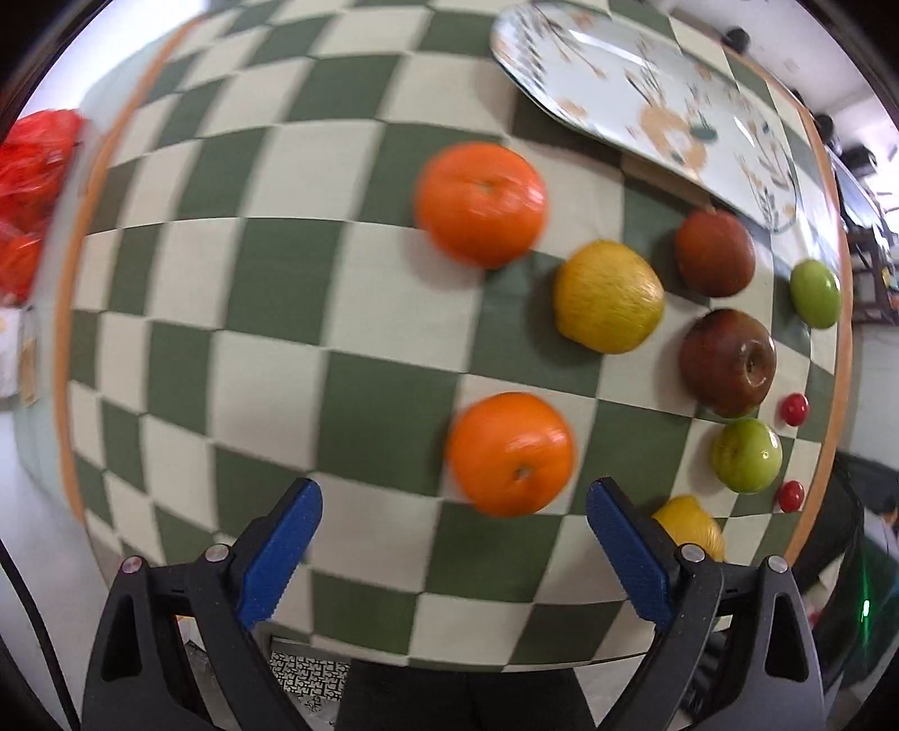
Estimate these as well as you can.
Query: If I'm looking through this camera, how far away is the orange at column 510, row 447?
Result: 16.5 centimetres
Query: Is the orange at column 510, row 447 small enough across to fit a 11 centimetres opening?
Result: yes
